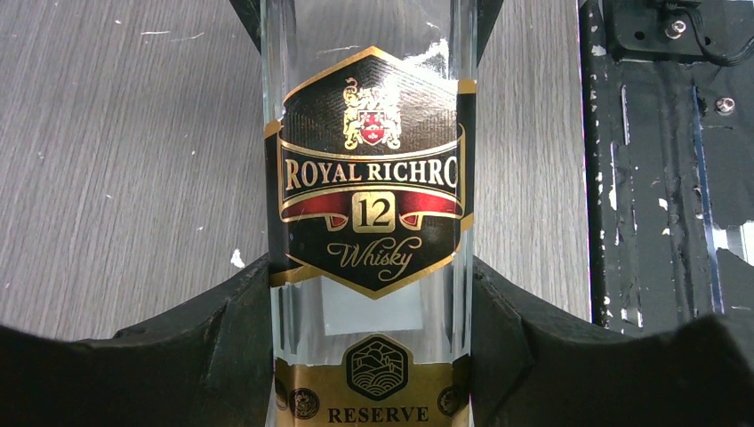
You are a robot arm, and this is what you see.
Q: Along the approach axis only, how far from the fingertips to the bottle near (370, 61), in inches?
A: About 0.7 inches.
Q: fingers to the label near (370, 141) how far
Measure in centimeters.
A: About 5.8 centimeters straight-line.
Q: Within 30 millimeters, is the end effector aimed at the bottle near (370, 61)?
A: Nope
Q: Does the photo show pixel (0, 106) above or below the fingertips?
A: In the photo, pixel (0, 106) is above the fingertips.
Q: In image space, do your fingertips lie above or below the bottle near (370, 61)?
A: The fingertips appear below the bottle near (370, 61) in the photo.
